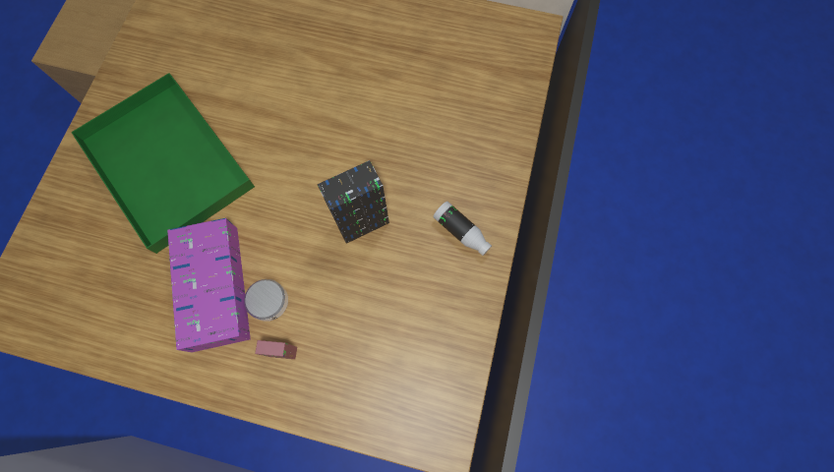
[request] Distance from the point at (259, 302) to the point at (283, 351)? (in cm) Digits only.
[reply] 14.4
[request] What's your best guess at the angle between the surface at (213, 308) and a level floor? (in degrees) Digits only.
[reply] 0
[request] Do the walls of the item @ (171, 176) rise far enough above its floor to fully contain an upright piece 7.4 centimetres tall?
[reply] No.
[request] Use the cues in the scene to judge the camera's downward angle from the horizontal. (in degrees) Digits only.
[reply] 73
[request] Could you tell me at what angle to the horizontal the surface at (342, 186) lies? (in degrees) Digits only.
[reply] 0
